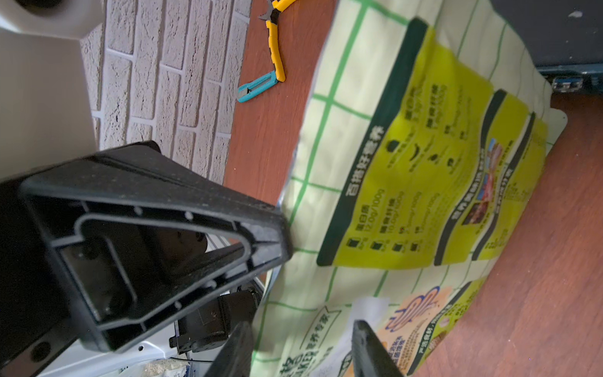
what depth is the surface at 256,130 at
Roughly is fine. 21 inches.
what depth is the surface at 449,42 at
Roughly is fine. 3 inches.
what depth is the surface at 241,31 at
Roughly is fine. 25 inches.
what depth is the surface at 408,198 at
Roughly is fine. 4 inches.
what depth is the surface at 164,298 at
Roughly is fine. 4 inches.
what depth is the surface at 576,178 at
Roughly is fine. 7 inches.
